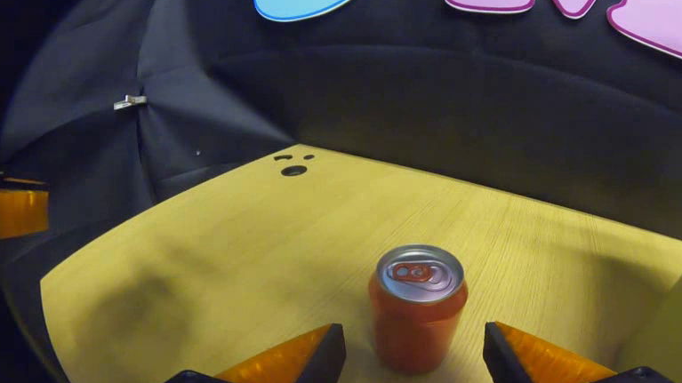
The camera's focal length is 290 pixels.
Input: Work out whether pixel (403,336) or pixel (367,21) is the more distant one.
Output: Pixel (367,21).
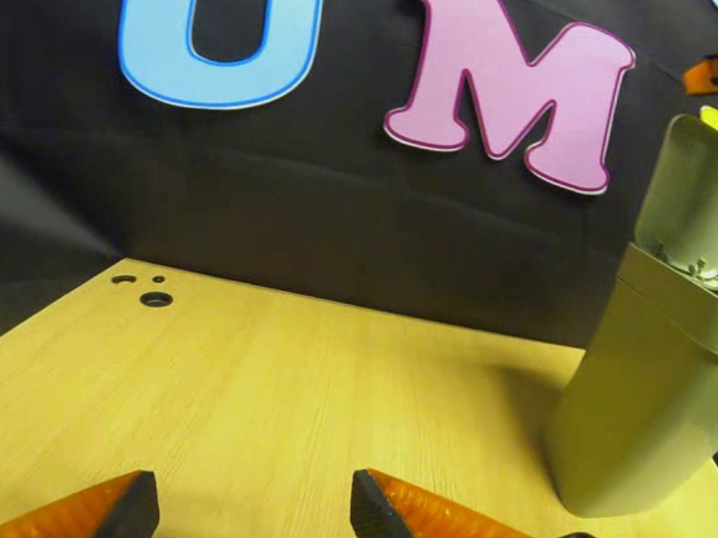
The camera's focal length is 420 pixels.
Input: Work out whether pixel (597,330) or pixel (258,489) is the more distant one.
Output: Pixel (597,330).
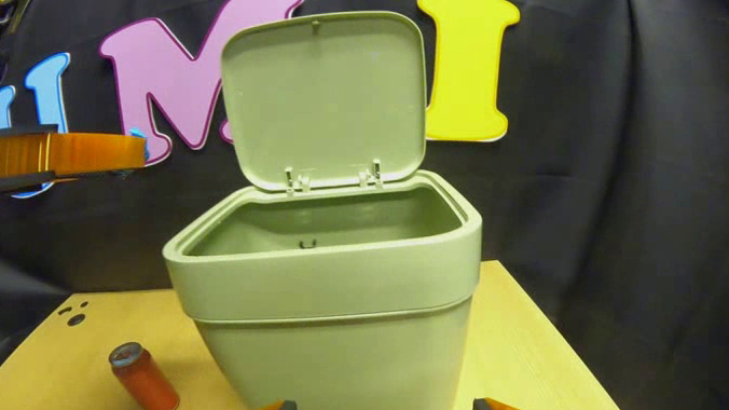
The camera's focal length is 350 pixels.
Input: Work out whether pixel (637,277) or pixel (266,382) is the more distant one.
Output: Pixel (637,277).
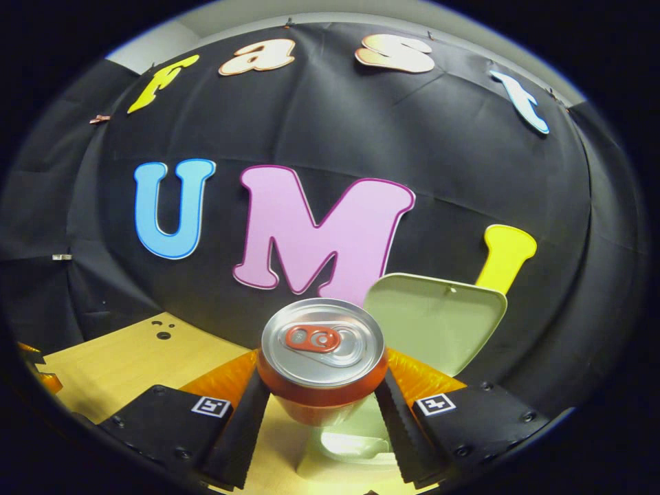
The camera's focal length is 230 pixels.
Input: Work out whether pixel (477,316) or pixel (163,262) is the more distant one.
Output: Pixel (163,262).
